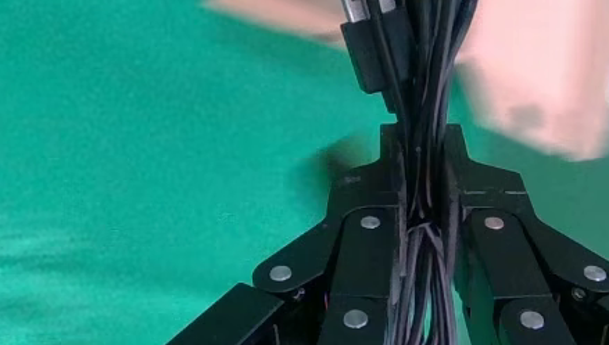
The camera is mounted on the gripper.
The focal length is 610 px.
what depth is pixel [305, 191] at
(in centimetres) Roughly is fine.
45
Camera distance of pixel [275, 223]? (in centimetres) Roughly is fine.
44
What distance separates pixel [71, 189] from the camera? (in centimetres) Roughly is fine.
40
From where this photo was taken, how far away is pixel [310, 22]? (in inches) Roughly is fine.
16
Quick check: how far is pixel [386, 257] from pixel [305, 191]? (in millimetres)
344
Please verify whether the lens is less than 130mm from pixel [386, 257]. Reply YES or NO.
YES
